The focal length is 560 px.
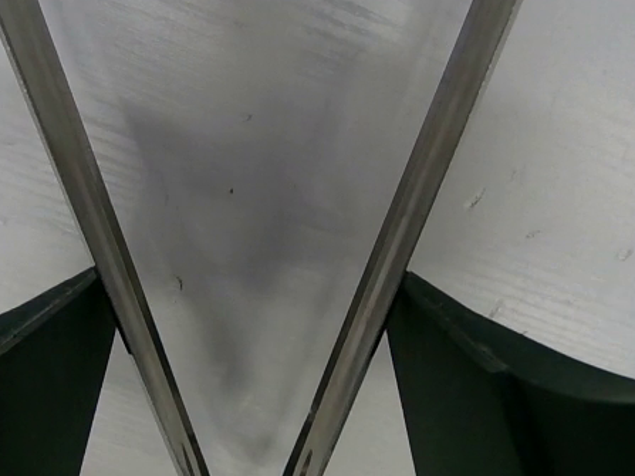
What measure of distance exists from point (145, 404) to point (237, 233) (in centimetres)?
7.0

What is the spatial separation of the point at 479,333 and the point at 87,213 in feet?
0.35

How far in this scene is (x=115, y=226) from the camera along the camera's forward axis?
0.15 metres

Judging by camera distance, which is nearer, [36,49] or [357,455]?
[36,49]

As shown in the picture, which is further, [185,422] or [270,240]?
[185,422]

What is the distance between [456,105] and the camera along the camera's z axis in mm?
147

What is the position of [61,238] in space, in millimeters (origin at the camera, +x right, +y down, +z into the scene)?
(-74, 0, 154)

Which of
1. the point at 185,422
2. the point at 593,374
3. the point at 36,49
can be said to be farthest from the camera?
the point at 185,422

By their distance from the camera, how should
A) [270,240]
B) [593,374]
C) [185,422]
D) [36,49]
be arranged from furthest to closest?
[185,422]
[270,240]
[36,49]
[593,374]

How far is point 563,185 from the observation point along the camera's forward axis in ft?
0.53

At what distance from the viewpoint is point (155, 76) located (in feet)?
0.45

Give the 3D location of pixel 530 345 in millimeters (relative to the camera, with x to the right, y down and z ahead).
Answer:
(35, 18, 95)

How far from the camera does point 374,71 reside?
143 mm

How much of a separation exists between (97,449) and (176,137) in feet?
0.38

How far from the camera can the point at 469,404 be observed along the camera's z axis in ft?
0.30

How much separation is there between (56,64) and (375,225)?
0.10 metres

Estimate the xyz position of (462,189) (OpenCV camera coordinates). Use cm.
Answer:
(4.0, -1.4, 15.9)

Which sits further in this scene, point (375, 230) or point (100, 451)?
point (100, 451)

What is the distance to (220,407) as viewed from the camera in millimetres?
185

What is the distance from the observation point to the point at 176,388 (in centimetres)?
18.0

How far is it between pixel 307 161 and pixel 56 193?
2.77 inches

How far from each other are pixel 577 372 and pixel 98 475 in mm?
173

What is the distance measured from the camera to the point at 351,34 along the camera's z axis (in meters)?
0.14
